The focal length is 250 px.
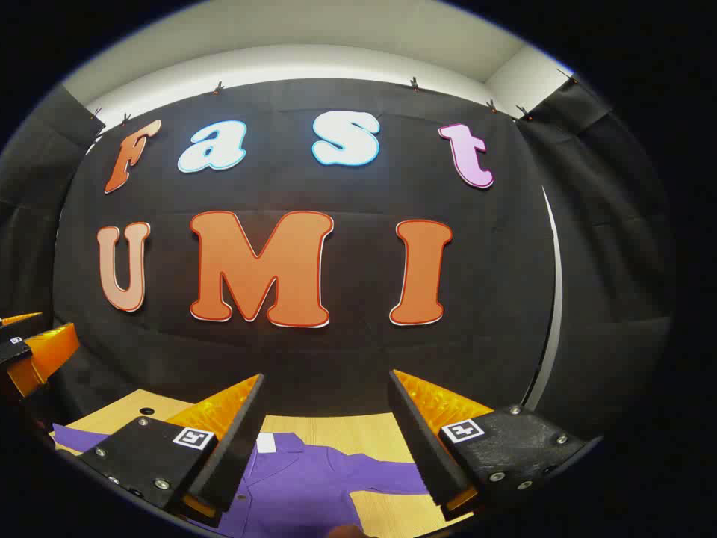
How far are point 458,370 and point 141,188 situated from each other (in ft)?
3.749

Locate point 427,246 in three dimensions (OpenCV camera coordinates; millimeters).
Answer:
(174, -64, 578)

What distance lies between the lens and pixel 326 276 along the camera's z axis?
1.742 ft

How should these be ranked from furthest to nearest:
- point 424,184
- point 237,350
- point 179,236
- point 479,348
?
point 479,348, point 424,184, point 237,350, point 179,236

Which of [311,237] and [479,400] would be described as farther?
[479,400]

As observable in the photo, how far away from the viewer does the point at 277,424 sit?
1.754ft

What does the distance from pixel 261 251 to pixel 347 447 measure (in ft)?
1.993

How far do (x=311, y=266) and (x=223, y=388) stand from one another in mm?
484

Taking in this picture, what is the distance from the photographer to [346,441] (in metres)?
0.491

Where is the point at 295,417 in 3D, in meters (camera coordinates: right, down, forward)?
(-0.175, 0.525, 0.592)

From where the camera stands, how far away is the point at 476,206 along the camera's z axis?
60.6 centimetres

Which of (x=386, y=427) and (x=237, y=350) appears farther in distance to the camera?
(x=386, y=427)

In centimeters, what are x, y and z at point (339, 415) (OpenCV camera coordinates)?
(-3.9, 52.0, 62.3)

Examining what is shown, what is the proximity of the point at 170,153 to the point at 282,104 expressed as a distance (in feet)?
1.182

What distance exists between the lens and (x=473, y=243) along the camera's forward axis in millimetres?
609

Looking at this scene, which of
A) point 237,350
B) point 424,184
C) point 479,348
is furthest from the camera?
point 479,348

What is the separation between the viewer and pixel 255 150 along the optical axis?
1.621 ft

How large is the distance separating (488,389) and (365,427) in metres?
0.474

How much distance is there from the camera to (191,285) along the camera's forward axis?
0.469 metres

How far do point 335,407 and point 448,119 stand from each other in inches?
42.07

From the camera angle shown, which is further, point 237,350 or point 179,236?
point 237,350

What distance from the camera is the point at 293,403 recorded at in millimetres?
582

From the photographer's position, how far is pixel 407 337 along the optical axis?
597 millimetres
